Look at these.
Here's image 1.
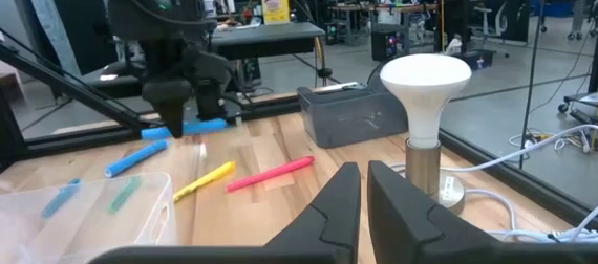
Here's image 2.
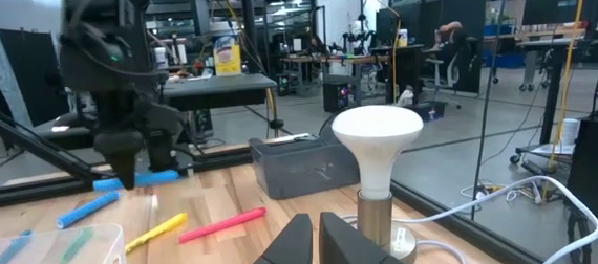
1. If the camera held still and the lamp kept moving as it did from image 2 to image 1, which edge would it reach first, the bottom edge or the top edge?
the top edge
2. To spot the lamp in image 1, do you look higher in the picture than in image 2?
yes
